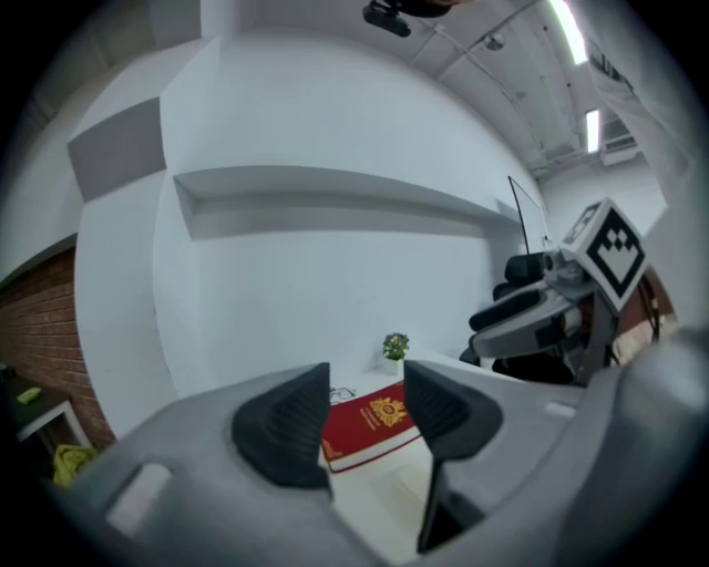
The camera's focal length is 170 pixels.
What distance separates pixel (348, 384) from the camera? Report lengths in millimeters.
533 millimeters
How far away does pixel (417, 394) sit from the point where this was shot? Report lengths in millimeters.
75 millimeters
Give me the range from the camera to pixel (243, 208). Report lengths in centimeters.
46 centimeters
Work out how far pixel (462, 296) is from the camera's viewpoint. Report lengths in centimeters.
88 centimeters
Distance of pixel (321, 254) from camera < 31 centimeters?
no
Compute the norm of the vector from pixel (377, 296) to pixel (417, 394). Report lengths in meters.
0.57 meters
